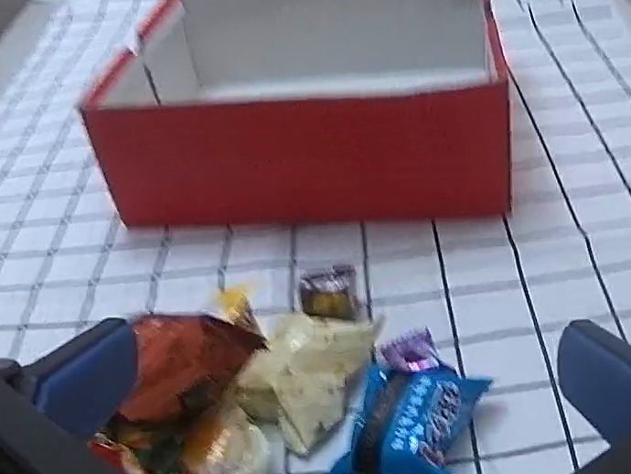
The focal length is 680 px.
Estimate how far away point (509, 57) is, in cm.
64.0
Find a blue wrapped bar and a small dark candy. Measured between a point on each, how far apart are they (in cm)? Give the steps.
Blue wrapped bar: pixel (412, 431), depth ≈ 29.5 cm
Small dark candy: pixel (326, 286), depth ≈ 38.5 cm
Gap in the image plane ≈ 6.7 cm
Depth gap = 38.5 - 29.5 = 9.0 cm
Total distance = sqrt(gap in the image plane^2 + depth gap^2) = sqrt(6.7^2 + 9.0^2) = 11.2 cm
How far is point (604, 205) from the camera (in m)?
0.455
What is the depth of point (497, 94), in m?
0.398
